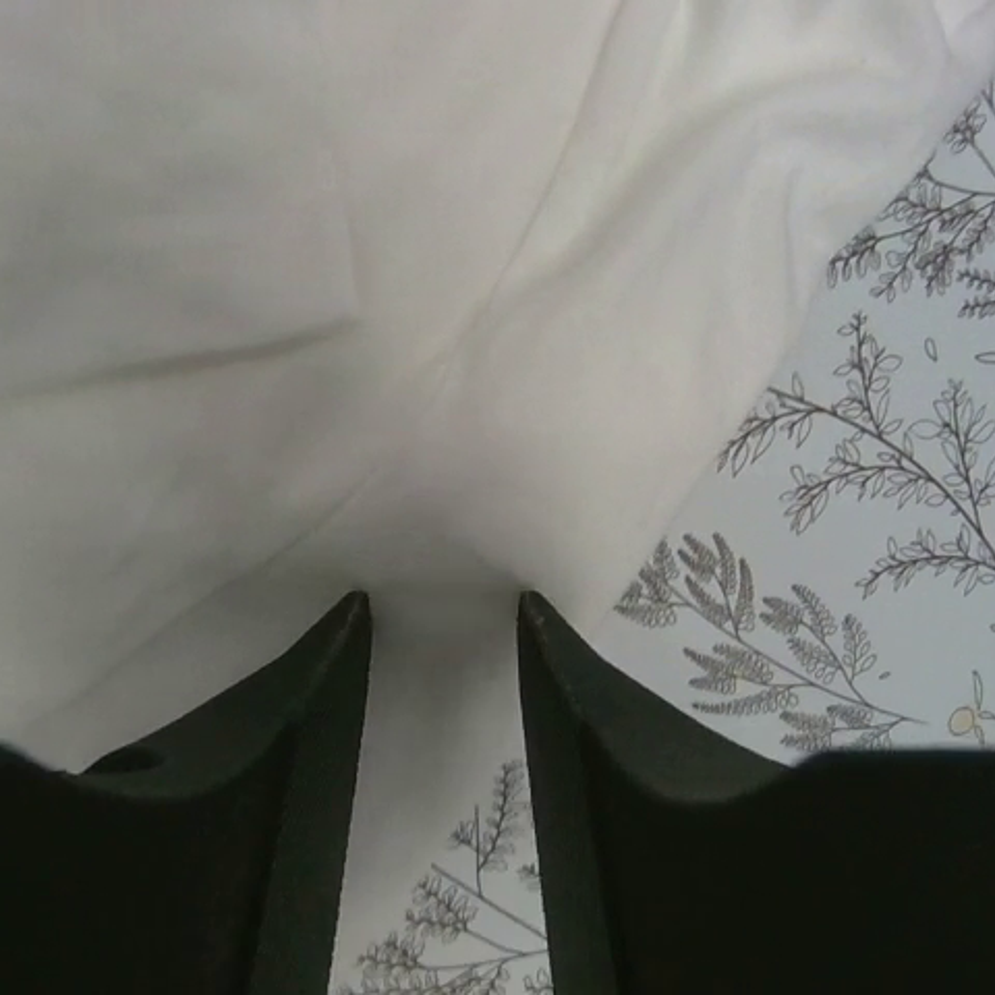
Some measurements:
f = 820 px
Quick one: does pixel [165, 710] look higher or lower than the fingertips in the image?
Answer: lower
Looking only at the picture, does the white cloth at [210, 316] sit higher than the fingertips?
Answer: yes
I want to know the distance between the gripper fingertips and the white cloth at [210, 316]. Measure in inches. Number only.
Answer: 2.5
